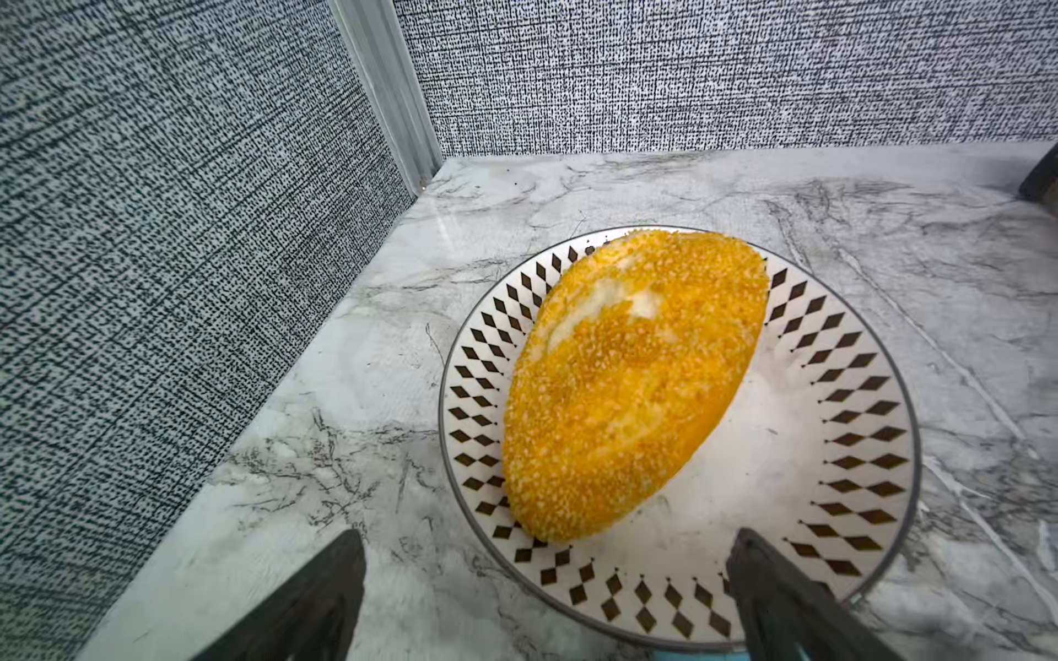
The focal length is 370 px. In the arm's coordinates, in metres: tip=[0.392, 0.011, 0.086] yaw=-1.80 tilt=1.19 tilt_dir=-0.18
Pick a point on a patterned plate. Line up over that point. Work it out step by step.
Patterned plate: pixel (806, 466)
Going straight down, the gripper lands at: (555, 579)
Gap right in the picture ≈ 0.109 m
Gap up in the picture ≈ 0.042 m
Picture right, in the arm's axes = (cos(yaw), sin(yaw)) = (cos(-1.80), sin(-1.80)) = (-0.227, -0.974)
Picture up, in the arm's axes = (-sin(yaw), cos(yaw)) = (0.974, -0.227)
Move = gap right × picture right + gap up × picture up = 0.109 × (-0.227, -0.974) + 0.042 × (0.974, -0.227) = (0.016, -0.116) m
New position = tip + move = (0.392, 0.011) + (0.016, -0.116) = (0.408, -0.105) m
Length of the move = √(0.016² + (-0.116)²) = 0.117 m
Lined up already (within 0.02 m)? 0.117 ≥ 0.02, so no
